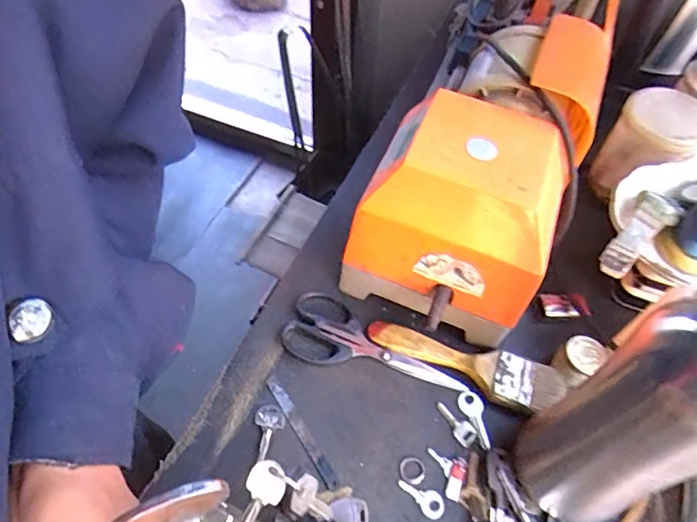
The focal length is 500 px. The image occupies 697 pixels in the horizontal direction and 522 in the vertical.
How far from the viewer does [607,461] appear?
31.7 cm

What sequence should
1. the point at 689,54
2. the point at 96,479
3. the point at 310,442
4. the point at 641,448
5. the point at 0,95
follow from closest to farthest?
the point at 0,95 → the point at 96,479 → the point at 641,448 → the point at 310,442 → the point at 689,54

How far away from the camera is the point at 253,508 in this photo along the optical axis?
26.9 centimetres

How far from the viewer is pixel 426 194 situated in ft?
1.233

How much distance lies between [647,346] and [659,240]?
24.0 cm

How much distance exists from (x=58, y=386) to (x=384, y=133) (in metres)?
0.481

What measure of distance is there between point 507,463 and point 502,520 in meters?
0.043

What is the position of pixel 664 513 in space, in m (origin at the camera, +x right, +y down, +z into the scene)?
(0.250, 0.200, 0.395)

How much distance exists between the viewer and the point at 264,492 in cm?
27.5

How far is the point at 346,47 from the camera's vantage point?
118.8cm

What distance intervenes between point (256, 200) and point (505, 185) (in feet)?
3.816

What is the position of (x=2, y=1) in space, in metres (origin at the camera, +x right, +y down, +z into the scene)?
(-0.121, -0.091, 0.171)

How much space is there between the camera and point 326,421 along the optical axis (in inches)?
16.51

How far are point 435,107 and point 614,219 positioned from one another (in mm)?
200

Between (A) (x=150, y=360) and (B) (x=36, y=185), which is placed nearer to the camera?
(B) (x=36, y=185)

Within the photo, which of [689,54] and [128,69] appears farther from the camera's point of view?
[689,54]

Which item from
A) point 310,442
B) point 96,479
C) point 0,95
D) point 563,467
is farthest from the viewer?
point 310,442

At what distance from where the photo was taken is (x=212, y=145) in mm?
1591

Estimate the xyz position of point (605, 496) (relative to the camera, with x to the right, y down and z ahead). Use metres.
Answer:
(0.168, 0.154, 0.326)

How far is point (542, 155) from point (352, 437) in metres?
0.277

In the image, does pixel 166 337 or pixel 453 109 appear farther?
pixel 453 109

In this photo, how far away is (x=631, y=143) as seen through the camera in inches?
22.57

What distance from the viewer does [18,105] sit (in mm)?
180
